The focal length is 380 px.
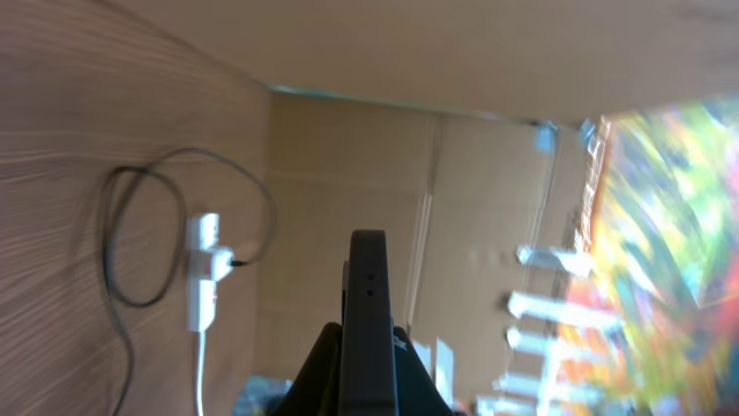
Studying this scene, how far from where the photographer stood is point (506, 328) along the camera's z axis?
3.435ft

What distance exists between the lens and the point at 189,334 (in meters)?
0.66

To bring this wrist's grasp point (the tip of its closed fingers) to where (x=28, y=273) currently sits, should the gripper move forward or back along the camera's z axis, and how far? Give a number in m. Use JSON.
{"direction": "forward", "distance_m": 0.228}

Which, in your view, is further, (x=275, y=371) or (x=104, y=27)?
(x=275, y=371)

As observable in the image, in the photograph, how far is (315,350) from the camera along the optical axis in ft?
0.25

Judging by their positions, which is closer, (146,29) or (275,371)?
(146,29)

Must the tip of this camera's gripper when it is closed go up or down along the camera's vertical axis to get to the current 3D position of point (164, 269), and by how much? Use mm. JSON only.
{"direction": "down", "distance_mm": 56}

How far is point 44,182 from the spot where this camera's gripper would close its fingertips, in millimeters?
375

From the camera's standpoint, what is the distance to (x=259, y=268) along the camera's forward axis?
104.3 cm

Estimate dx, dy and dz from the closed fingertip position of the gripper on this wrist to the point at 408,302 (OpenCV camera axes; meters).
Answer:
(0.105, 0.226, 0.950)

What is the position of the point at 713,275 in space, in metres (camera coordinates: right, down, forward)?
(0.925, 0.181, 1.004)

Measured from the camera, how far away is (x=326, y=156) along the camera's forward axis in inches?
38.94

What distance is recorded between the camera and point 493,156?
96.7 centimetres

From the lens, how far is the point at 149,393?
0.54 meters

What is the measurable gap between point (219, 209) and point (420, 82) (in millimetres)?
448

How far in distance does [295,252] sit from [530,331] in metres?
0.69

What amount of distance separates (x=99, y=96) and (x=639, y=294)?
4.092 ft

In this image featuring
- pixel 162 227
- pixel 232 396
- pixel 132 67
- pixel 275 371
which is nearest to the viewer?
pixel 132 67

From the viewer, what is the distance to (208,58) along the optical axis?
1.992 ft

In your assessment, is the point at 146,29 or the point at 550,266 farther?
the point at 550,266

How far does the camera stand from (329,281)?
104.6 centimetres

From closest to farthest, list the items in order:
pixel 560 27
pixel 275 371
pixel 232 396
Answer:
pixel 560 27, pixel 232 396, pixel 275 371

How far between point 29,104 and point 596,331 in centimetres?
124.7

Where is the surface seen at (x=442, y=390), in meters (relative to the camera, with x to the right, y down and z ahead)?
(0.210, 0.527, 1.087)

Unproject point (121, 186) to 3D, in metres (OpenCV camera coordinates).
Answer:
(-0.288, -0.026, 0.432)

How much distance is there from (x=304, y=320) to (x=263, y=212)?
329mm

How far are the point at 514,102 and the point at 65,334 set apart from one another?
798 millimetres
